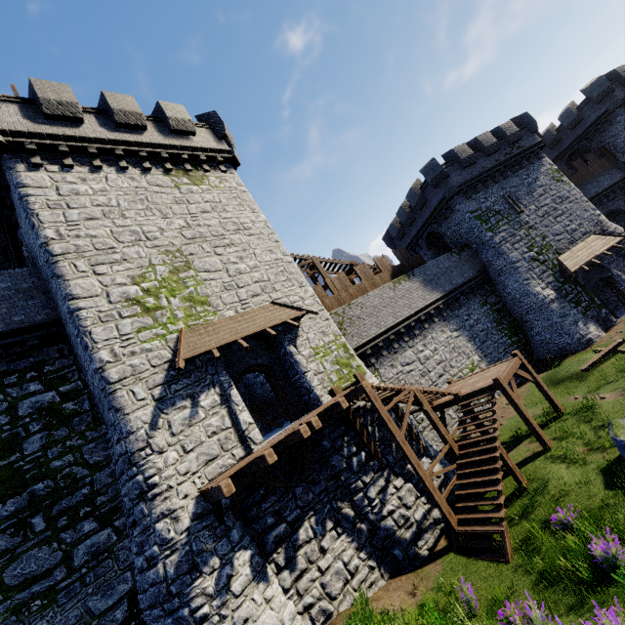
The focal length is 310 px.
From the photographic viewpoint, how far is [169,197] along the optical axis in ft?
47.1

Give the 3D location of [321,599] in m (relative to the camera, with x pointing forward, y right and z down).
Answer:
(9.23, 0.27, 8.47)

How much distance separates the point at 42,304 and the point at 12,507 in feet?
22.1

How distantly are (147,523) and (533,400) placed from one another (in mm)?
19401

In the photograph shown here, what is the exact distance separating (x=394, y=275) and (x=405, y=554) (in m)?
16.0

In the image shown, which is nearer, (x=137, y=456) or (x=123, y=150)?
(x=137, y=456)

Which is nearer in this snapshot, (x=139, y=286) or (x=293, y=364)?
(x=139, y=286)

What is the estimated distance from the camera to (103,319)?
33.7ft

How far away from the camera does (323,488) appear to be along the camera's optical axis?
37.3ft

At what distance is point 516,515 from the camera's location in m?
10.4

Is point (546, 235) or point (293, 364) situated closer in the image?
point (293, 364)

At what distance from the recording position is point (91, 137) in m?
13.2

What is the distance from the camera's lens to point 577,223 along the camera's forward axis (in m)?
24.2

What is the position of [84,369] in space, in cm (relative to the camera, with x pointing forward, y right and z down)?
(1100, -803, 201)

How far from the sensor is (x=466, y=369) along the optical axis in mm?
20359

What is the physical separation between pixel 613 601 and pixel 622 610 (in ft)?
3.19

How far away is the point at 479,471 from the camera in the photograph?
1227 cm

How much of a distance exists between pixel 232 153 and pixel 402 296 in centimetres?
1348

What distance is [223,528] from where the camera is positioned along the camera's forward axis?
8.84 meters

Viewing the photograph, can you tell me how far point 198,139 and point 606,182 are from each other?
36.3m

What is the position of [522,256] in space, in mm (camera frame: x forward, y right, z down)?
(22938, 15447, -4122)

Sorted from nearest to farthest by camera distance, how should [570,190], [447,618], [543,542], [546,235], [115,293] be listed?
[447,618] < [543,542] < [115,293] < [546,235] < [570,190]

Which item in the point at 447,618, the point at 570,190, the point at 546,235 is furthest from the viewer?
the point at 570,190
